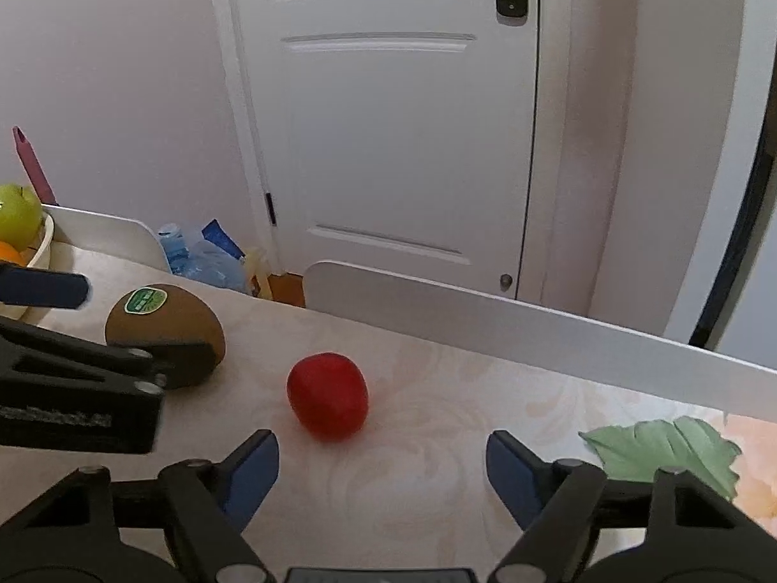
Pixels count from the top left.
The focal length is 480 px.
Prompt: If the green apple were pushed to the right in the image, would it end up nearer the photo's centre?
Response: yes

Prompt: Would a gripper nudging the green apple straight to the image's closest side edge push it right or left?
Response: left

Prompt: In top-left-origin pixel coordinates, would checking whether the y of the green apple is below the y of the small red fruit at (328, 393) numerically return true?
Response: yes

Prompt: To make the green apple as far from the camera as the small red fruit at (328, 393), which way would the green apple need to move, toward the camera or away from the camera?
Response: toward the camera

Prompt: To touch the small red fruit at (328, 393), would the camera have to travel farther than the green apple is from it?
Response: no

